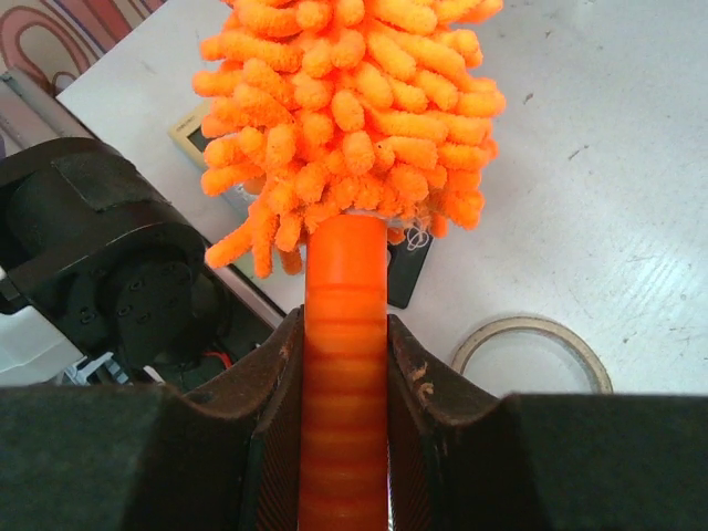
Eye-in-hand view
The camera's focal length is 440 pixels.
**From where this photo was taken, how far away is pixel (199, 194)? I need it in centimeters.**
Measured from the camera, pixel (199, 194) is 33.2 centimeters away.

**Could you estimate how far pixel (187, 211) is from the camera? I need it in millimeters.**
Pixel (187, 211) is at a depth of 329 millimeters.

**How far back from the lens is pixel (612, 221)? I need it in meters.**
The estimated depth of pixel (612, 221) from the camera is 0.285 meters.

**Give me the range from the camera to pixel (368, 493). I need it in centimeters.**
In camera coordinates, pixel (368, 493) has a depth of 10.5 centimeters.

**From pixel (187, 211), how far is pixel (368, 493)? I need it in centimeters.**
The segment joining pixel (187, 211) and pixel (368, 493) has a length of 27.6 centimeters.

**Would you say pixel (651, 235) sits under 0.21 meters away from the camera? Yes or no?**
no

